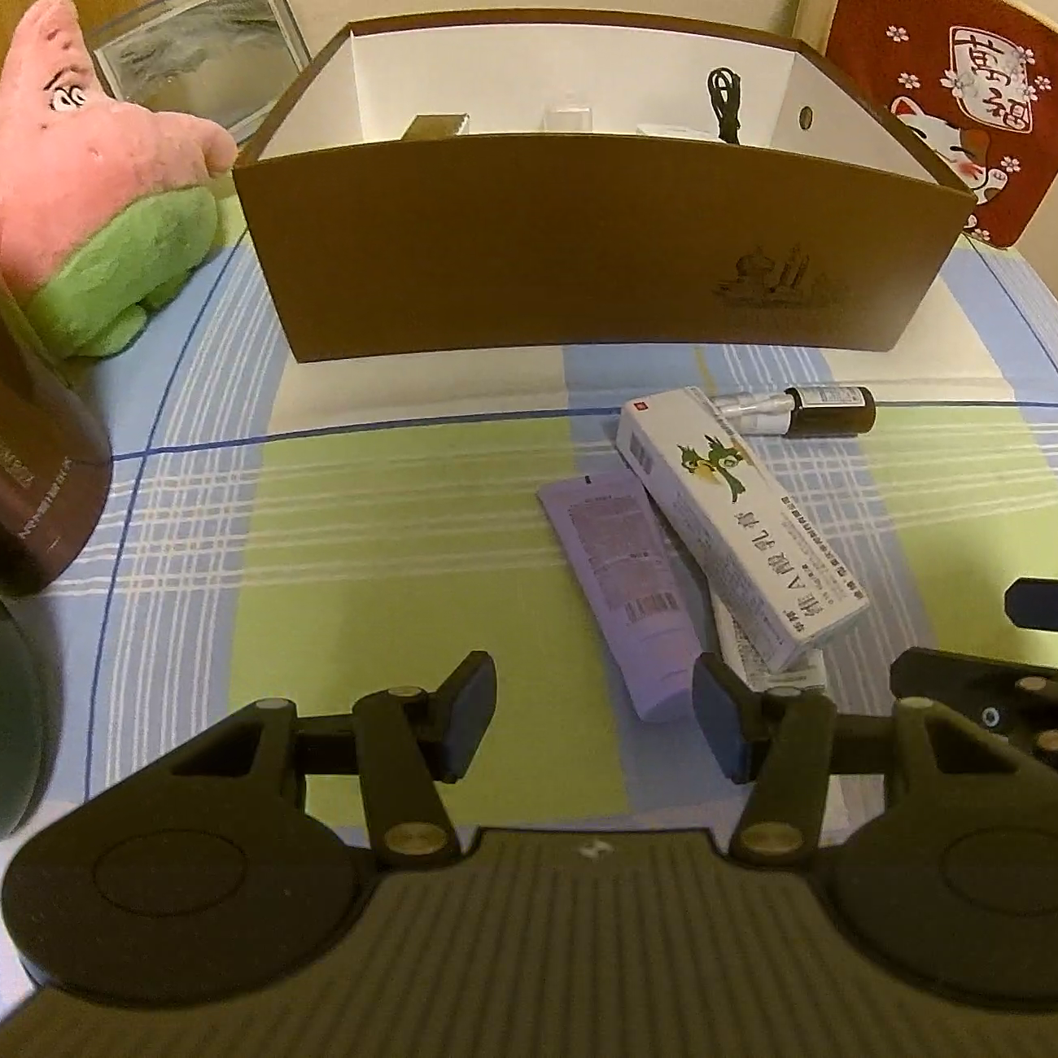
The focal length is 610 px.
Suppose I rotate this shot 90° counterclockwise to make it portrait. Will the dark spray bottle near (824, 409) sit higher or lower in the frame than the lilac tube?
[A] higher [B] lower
A
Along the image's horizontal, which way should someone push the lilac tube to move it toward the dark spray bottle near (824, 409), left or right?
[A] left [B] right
B
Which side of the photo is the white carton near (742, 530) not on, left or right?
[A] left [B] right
A
